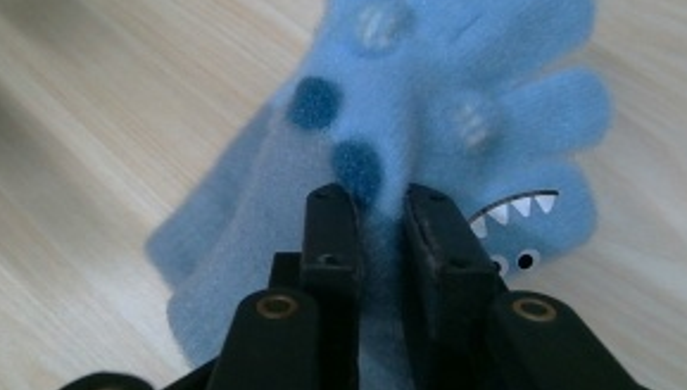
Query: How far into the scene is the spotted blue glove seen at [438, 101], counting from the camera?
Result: ~10.1 centimeters.
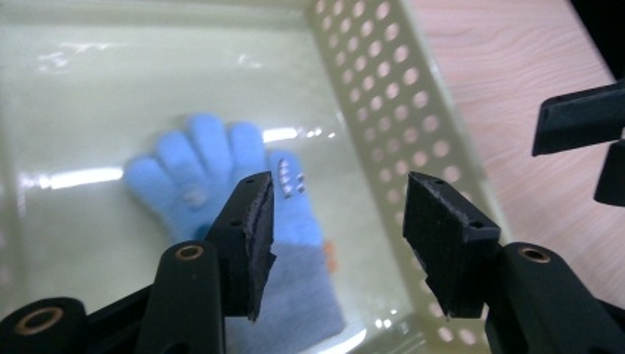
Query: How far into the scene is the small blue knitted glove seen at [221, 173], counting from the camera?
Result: ~17.0 centimeters.
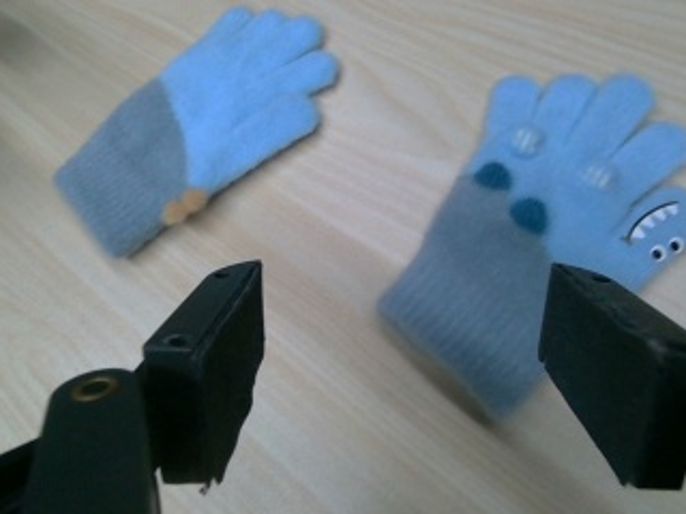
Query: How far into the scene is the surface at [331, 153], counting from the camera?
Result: ~19.9 centimeters.
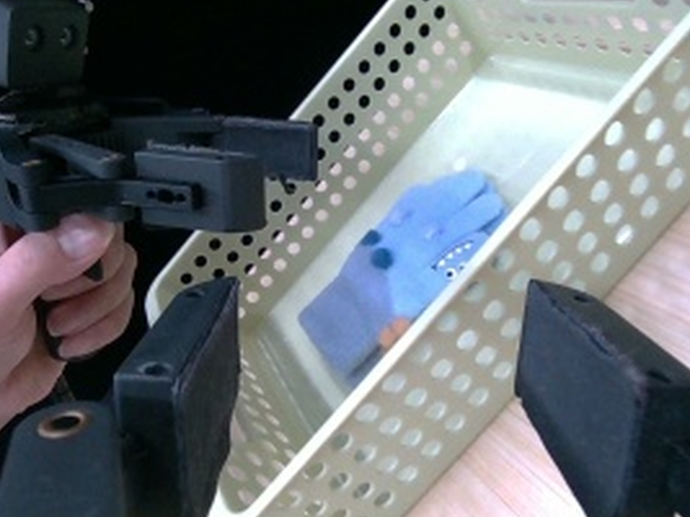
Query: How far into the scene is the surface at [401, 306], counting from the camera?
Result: ~29.0 centimeters.
